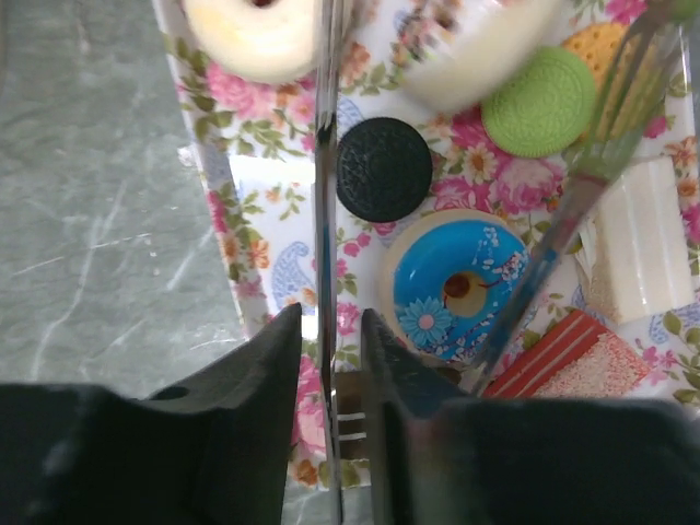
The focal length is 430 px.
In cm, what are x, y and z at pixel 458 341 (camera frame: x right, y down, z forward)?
(4.7, 3.2, 18.1)

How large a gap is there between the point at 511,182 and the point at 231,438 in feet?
0.58

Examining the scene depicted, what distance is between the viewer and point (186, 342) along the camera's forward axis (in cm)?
22.6

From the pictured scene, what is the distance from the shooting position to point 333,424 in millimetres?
203

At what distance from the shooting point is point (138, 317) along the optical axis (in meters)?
0.22

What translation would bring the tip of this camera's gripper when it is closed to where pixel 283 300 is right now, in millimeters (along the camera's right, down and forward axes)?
(-27, 0, 67)

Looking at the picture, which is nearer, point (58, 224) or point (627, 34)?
point (627, 34)

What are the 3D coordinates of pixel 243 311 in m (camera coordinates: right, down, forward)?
(-0.050, 0.022, 0.205)

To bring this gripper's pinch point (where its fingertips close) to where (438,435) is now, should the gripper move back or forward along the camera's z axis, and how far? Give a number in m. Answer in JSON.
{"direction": "back", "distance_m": 0.111}

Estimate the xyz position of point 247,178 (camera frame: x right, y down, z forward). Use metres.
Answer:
(-0.048, -0.042, 0.206)

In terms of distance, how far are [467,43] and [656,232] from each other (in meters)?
0.11

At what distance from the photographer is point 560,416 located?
33mm

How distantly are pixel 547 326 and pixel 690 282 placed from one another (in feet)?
0.20

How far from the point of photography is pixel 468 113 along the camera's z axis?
195mm

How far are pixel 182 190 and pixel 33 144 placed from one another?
0.08 metres

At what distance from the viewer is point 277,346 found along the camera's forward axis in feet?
0.34

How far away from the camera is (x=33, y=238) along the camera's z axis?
0.22 meters

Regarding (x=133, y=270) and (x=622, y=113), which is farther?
(x=133, y=270)

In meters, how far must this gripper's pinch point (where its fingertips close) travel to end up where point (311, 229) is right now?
0.07

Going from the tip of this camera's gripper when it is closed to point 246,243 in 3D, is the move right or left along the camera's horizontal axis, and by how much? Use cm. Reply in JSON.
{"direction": "left", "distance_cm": 4.4}

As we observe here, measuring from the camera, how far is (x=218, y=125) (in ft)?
0.66

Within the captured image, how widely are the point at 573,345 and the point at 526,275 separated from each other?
4.3 cm

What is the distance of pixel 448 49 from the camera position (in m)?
0.15

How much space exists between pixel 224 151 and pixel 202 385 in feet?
0.49

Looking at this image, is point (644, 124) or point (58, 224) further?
point (58, 224)
